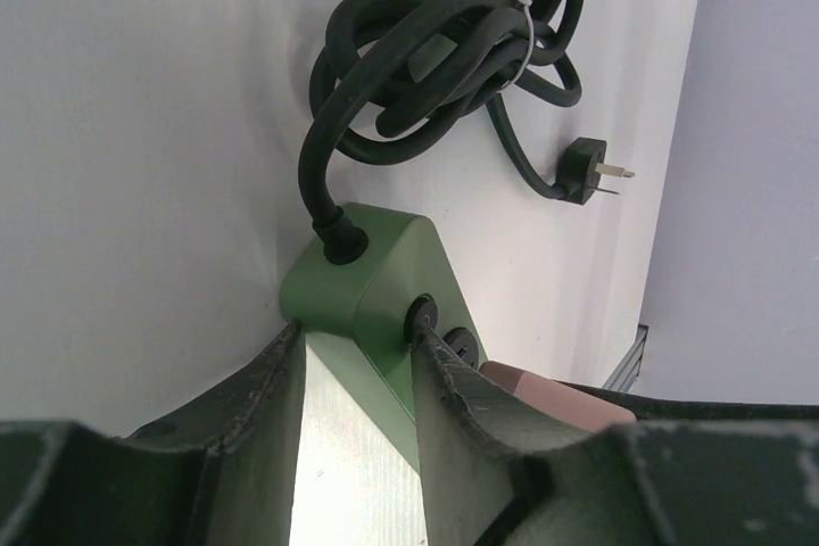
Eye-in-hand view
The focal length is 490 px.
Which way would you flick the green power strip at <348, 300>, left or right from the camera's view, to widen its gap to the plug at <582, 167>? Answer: Left
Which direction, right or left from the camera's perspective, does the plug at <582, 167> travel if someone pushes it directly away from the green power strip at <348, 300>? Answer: Right
